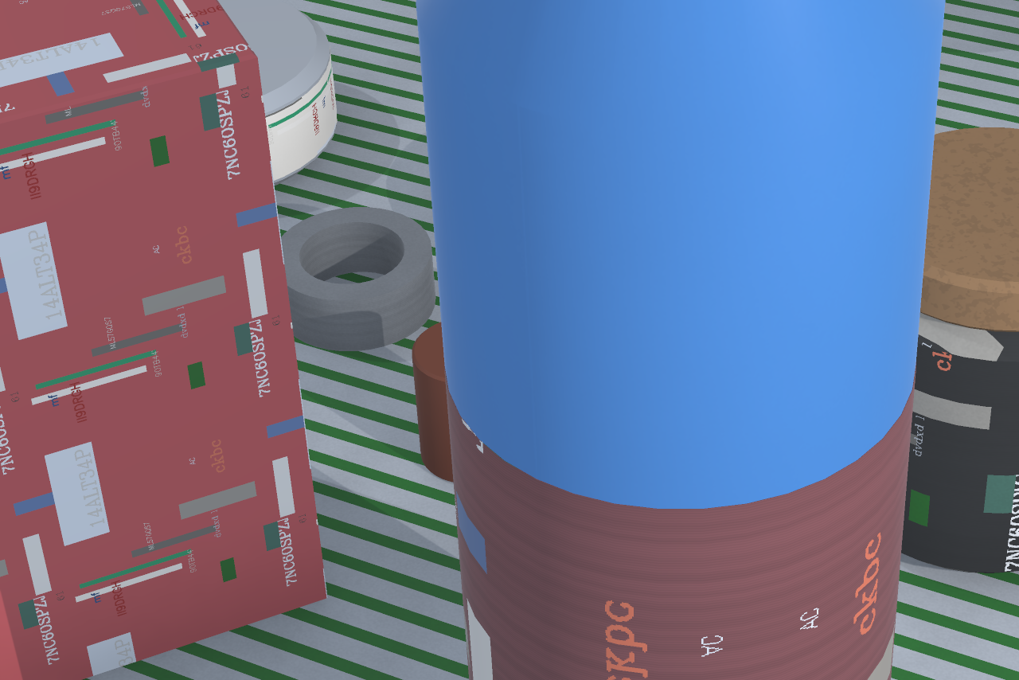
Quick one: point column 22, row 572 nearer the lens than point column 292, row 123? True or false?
True
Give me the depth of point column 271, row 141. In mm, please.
747mm
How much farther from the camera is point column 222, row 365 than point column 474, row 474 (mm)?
124mm
